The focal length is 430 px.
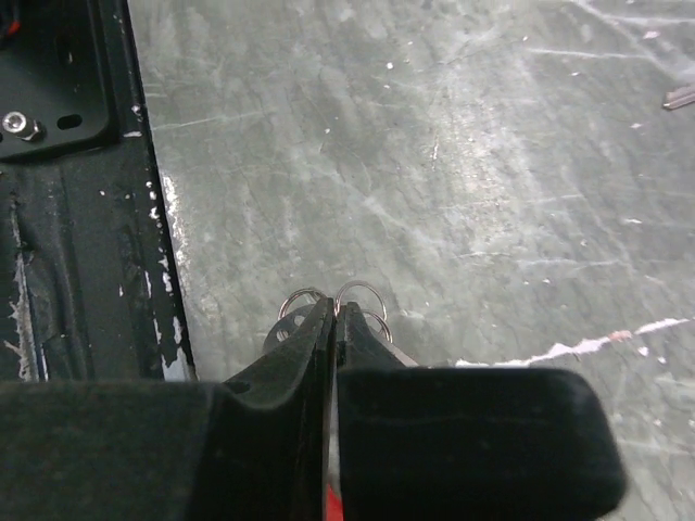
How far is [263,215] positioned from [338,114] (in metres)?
0.059

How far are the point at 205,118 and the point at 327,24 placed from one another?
0.247 ft

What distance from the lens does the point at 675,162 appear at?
20.0 cm

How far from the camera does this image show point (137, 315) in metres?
0.186

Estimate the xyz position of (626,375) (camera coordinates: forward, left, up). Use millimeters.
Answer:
(186, -119, -52)

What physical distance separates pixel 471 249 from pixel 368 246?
47 mm

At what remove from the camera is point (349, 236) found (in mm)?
193

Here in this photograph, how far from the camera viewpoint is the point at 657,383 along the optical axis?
7.32 inches

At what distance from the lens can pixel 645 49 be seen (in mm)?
207

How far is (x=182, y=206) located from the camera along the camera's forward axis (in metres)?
0.195

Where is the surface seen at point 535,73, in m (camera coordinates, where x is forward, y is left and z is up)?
(0.205, -0.087, 0.089)

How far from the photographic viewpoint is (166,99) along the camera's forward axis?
20.2cm

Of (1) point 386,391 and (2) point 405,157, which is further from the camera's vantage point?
(2) point 405,157

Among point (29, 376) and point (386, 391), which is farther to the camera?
point (29, 376)

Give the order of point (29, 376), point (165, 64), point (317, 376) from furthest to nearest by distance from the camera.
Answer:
point (165, 64)
point (29, 376)
point (317, 376)

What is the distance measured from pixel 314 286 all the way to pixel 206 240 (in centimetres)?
5.3

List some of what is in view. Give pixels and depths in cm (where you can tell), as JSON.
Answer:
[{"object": "black base plate", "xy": [65, 216], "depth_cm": 19.1}, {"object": "keyring", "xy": [358, 291]}, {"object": "red fob", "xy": [331, 505]}]

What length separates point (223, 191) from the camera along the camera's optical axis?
196 mm
